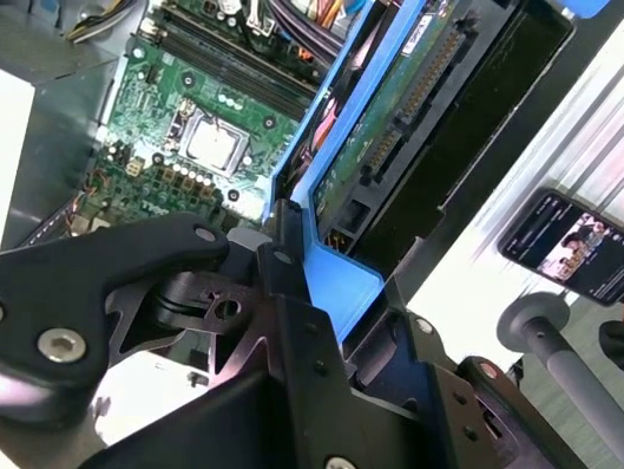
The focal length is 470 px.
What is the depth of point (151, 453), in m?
0.06
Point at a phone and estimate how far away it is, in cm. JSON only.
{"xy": [558, 239], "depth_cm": 46.8}
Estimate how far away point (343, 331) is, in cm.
12.7
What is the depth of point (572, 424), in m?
1.78
